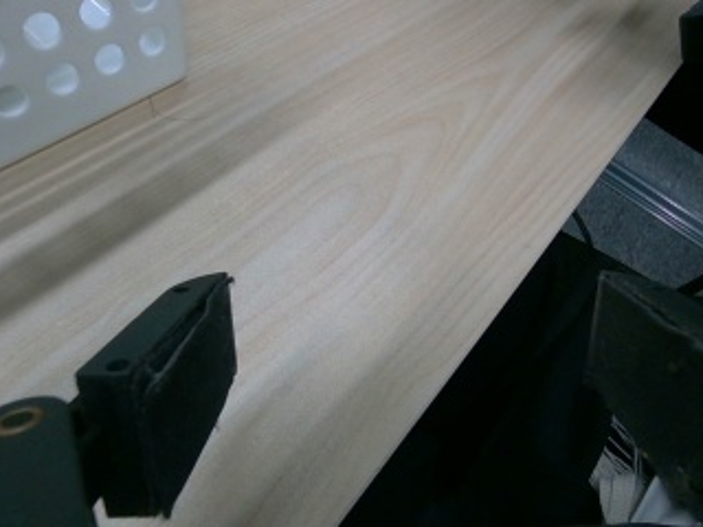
The range from the camera to the surface at (324, 310) is 14.1 centimeters.
The range from the camera to the surface at (119, 402) is 6.3 centimeters.
The range from the camera to the basket at (42, 99) is 14.0 centimeters.
The range from the camera to the surface at (220, 286) is 9.1 centimeters.
The range from the camera to the surface at (251, 167) is 16.4 centimeters.
The range from the camera to the surface at (71, 130) is 15.5 centimeters.
